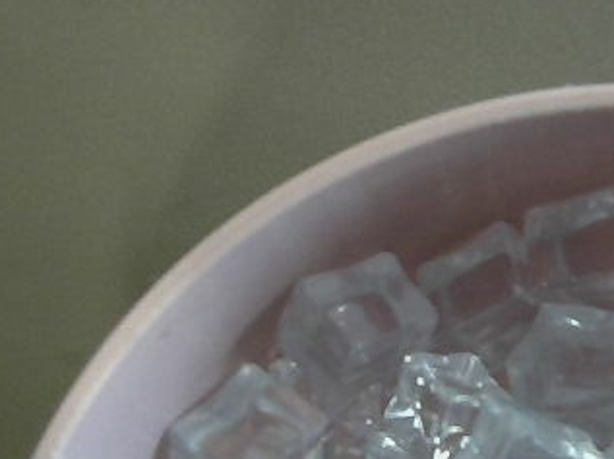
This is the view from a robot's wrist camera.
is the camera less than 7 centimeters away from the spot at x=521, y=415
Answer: no
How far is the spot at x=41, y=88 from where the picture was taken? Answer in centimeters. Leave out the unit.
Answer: 23.5
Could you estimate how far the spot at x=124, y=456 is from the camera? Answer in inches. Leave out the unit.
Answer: 6.3
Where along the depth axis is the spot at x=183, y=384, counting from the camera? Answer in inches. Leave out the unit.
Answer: 6.7
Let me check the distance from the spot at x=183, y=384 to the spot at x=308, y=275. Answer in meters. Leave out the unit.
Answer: 0.032
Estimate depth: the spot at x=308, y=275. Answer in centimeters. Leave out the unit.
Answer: 17.8
